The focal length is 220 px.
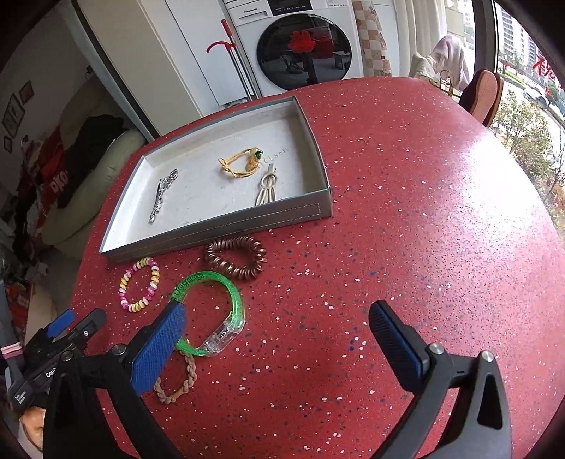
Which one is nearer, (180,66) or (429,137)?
(429,137)

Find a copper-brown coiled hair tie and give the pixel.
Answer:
(234, 258)

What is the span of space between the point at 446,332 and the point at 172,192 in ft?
1.148

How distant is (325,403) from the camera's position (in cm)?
11.9

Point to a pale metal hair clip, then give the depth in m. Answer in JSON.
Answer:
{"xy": [266, 188], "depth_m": 0.222}

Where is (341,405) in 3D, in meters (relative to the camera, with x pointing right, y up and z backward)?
(0.045, -0.115, -0.114)

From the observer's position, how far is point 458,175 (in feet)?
0.567

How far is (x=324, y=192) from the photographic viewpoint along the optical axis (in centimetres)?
16.4

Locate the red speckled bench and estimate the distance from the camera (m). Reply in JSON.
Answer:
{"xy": [406, 212], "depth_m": 0.173}

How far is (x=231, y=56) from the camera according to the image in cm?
68.1

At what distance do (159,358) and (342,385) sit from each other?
11.9 centimetres

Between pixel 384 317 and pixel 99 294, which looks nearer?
pixel 384 317

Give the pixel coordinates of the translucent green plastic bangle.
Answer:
(234, 293)

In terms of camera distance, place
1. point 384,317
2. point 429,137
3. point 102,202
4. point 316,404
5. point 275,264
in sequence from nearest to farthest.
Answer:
1. point 384,317
2. point 316,404
3. point 275,264
4. point 429,137
5. point 102,202

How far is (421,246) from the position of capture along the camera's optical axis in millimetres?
154

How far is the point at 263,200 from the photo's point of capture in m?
0.218

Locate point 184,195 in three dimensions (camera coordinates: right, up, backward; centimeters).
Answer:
(-12.2, 6.0, -26.7)

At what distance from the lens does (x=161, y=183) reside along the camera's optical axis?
0.933 feet

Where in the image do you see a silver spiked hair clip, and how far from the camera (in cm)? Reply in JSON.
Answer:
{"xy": [161, 198], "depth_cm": 27.6}

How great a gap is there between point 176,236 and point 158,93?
37.42 inches

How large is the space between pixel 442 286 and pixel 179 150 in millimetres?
412

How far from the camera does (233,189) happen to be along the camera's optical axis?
0.242m
